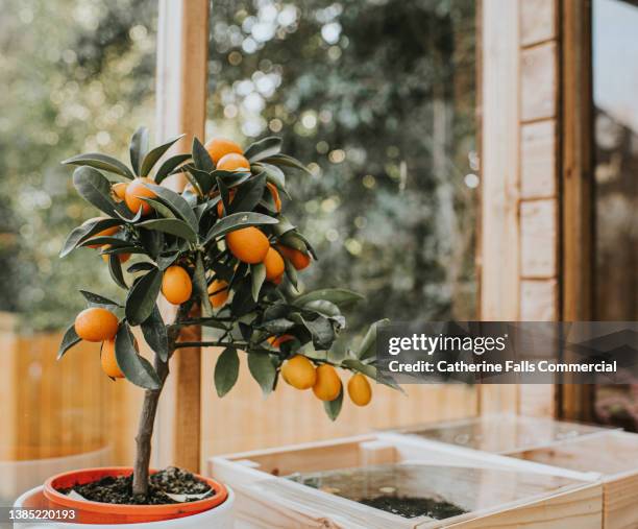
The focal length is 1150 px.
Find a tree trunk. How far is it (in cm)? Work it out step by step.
Pixel: (145, 441)
Endpoints: (137, 496), (151, 389)
Size in the image = √((151 - 137)² + (496 - 389)²) = 108 px
True size ≈ 10.8 cm
Depth = focal length × true size / size in the image = 1150 × 10.8 / 108 = 115.0 cm
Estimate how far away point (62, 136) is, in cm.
139.7
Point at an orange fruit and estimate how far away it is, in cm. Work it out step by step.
Pixel: (96, 325)
Endpoints: (75, 323), (117, 325)
Size in the image = √((117 - 75)² + (325 - 323)²) = 42 px
True size ≈ 4.0 cm
Depth = focal length × true size / size in the image = 1150 × 4.0 / 42 = 109.5 cm
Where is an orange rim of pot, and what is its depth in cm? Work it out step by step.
Pixel: (126, 508)
Endpoints: (43, 487), (222, 502)
Size in the image = √((222 - 43)² + (502 - 487)²) = 180 px
True size ≈ 17.4 cm
Depth = focal length × true size / size in the image = 1150 × 17.4 / 180 = 111.2 cm
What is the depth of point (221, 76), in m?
1.506
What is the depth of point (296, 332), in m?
1.210
